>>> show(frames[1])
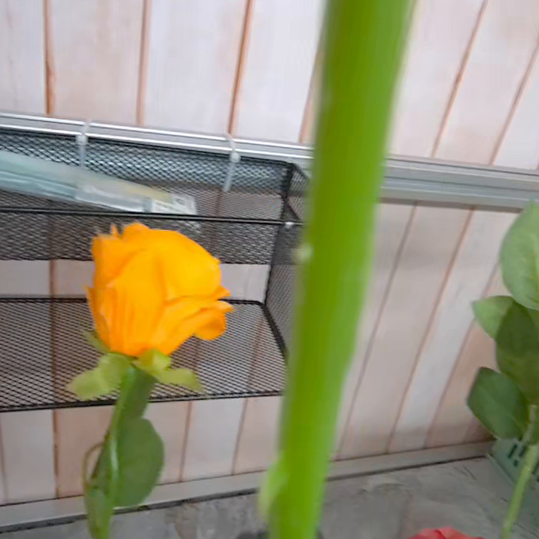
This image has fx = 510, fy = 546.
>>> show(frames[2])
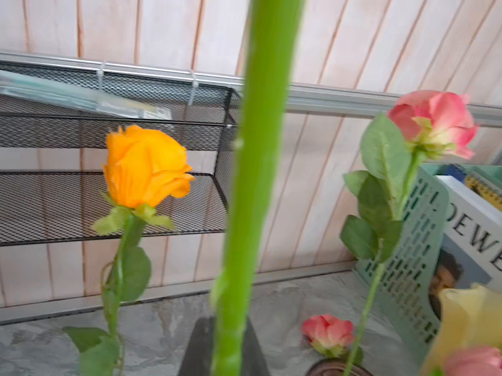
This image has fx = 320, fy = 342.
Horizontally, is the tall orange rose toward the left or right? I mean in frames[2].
left
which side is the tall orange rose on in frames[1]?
left
